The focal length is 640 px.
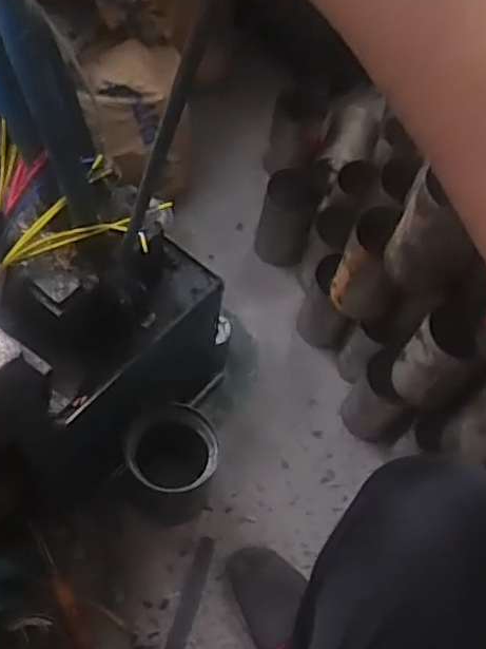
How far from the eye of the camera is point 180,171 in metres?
1.143

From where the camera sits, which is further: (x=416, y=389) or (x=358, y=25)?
(x=416, y=389)

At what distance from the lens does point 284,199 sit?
1145 mm

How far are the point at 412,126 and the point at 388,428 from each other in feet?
2.375

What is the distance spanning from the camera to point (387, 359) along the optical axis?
934 millimetres

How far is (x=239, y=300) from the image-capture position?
1.102 m

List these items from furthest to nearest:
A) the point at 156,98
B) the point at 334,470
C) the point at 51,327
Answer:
the point at 156,98
the point at 334,470
the point at 51,327

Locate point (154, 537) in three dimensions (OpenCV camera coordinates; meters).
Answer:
(-0.128, 0.311, 0.886)

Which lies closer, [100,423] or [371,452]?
[100,423]

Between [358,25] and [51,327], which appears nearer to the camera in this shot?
[358,25]

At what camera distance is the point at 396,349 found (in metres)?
0.920

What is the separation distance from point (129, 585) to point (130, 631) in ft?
0.210

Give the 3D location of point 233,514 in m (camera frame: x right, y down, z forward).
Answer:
(-0.014, 0.290, 0.944)

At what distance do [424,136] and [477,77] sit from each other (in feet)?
0.099

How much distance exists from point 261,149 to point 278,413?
0.515 m

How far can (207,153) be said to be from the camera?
135.6cm

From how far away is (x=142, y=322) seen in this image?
702 mm

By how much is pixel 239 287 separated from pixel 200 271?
0.942 feet

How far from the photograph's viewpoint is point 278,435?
100.3 cm

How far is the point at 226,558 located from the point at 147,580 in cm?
12.1

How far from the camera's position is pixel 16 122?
602 mm

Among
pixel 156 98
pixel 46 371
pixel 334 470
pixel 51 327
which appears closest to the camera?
pixel 46 371

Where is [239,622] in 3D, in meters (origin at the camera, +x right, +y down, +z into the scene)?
(-0.002, 0.415, 0.838)
